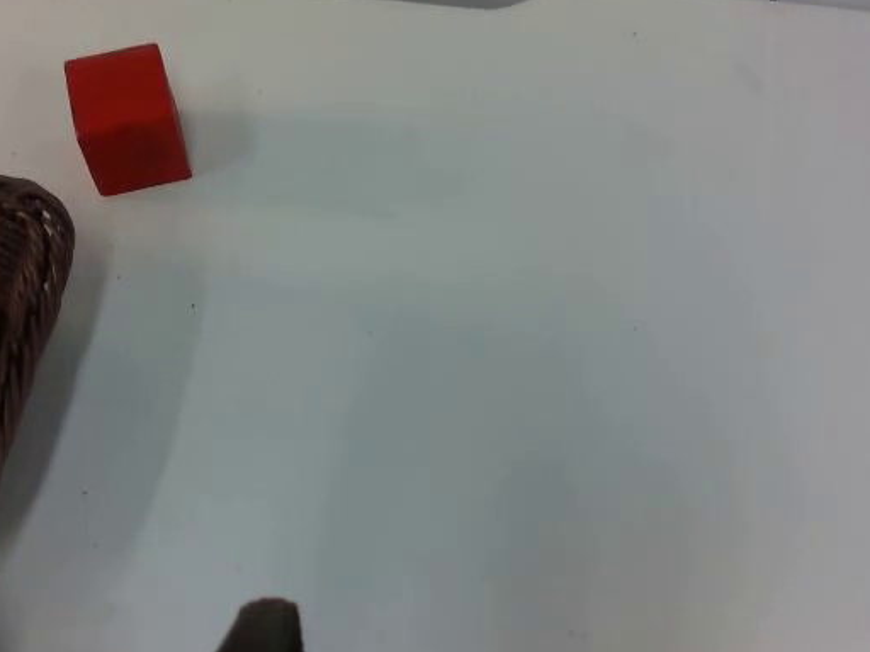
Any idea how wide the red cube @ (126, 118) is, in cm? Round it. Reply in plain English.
The span of the red cube @ (126, 118) from edge to edge is 5 cm.
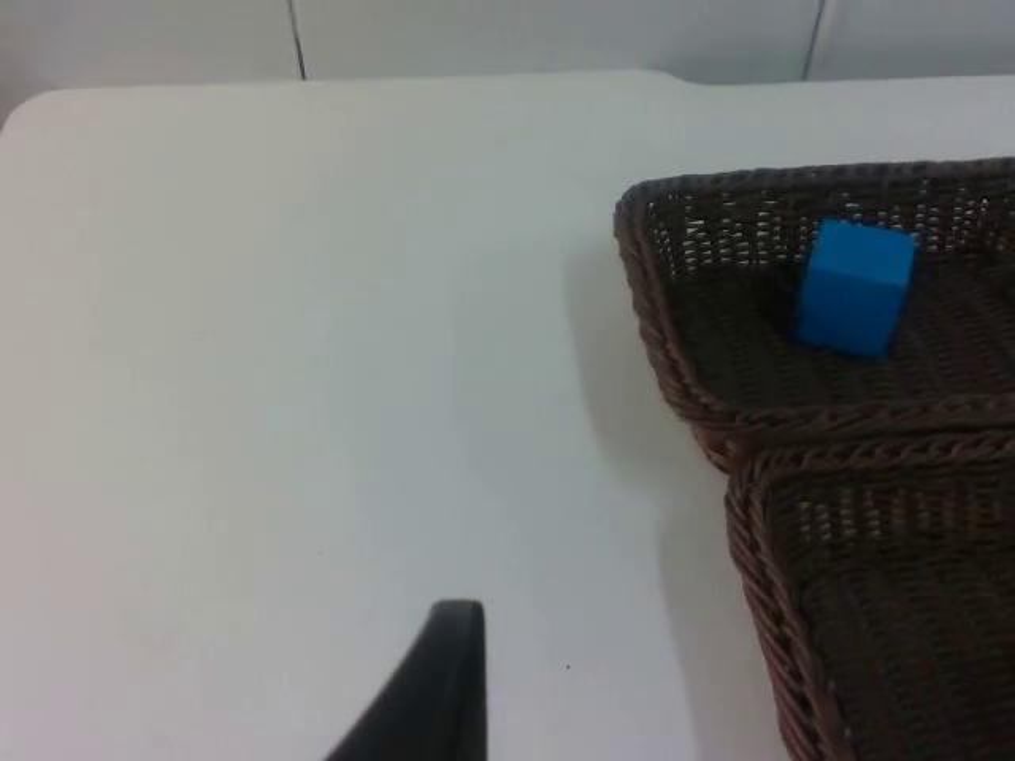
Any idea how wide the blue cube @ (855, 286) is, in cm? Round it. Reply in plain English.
The span of the blue cube @ (855, 286) from edge to edge is 5 cm.
